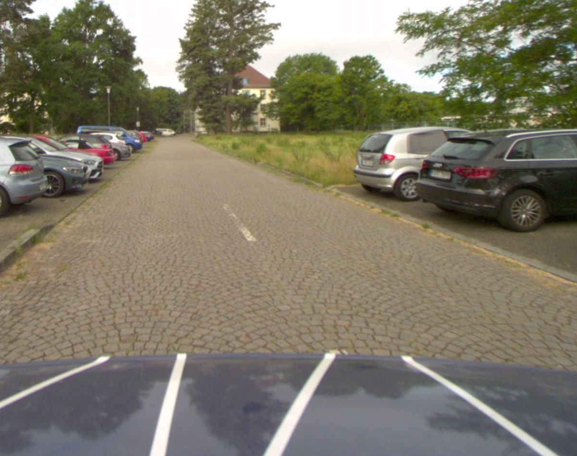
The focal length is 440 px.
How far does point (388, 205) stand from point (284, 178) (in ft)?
18.7

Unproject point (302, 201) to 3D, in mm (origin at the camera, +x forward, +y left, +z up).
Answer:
(10327, -215, 618)

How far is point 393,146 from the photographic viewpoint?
9639mm

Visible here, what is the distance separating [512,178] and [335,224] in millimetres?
2587

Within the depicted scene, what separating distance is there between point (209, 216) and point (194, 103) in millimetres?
65991

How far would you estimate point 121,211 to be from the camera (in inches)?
337

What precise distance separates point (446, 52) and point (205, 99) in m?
60.1

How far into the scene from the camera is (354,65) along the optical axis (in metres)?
61.7

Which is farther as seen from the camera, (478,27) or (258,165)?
(258,165)

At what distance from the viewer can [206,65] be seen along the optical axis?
221 feet

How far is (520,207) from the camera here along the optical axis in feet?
23.4

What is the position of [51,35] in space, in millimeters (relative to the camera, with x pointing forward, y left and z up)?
(47209, 29709, 23616)

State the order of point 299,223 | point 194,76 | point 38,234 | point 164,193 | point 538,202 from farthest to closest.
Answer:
1. point 194,76
2. point 164,193
3. point 299,223
4. point 538,202
5. point 38,234

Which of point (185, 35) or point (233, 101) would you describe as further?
point (185, 35)

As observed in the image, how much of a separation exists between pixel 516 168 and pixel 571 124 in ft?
25.2

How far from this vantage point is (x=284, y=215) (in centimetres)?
859

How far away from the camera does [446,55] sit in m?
13.6

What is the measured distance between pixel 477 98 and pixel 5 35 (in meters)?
51.8

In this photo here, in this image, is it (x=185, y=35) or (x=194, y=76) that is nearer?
(x=194, y=76)

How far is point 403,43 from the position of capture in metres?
13.5

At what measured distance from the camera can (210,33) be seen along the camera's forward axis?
215 feet

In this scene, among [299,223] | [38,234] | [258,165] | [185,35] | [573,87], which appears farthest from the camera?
[185,35]

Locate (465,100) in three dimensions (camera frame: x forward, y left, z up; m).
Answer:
(14.13, -5.06, 3.85)
